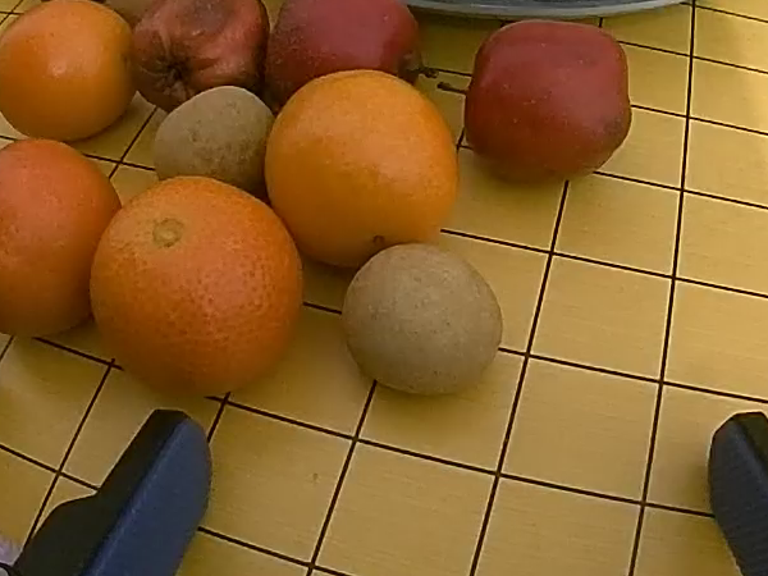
> How much is the width of the kiwi near [420, 307]? I need it in cm.
2.4 cm
> How far does the camera sit from the kiwi near [420, 307]? I need it in cm.
11.7 cm
> what depth is the orange near [364, 163] at
I need it in cm.
12.7 cm
